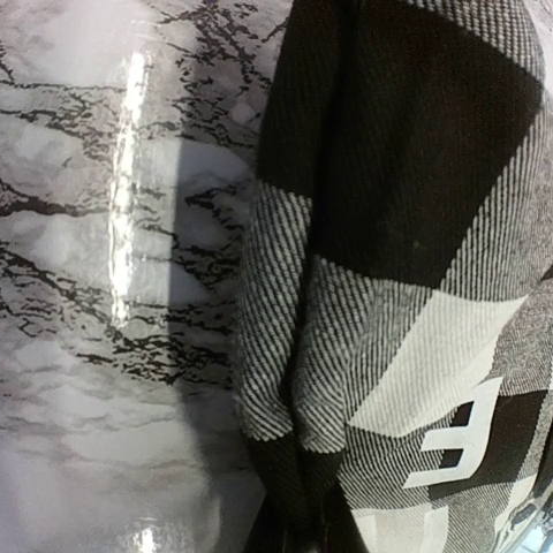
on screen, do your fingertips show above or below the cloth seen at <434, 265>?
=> Below
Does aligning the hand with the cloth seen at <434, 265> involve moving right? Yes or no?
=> Yes
